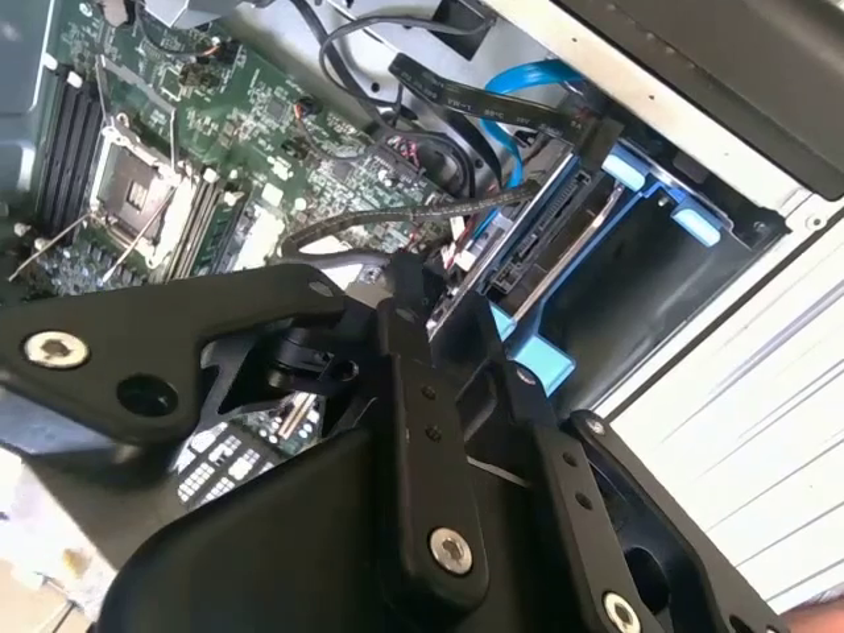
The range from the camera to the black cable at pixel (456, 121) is 31.4 cm.
